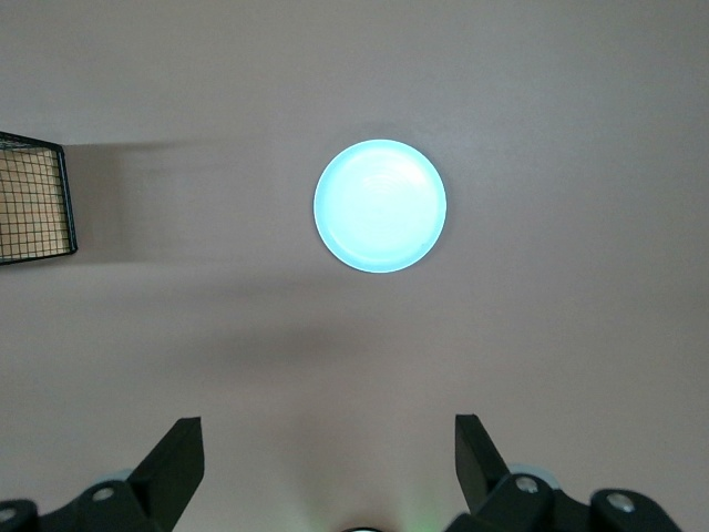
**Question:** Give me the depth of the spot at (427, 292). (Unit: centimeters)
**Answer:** The depth is 63.7 cm.

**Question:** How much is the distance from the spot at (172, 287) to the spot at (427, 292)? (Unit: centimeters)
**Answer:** Straight line: 38.4 cm.

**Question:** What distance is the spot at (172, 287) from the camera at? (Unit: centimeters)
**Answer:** Looks like 64.7 cm.

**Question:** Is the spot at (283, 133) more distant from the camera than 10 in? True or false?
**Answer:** true

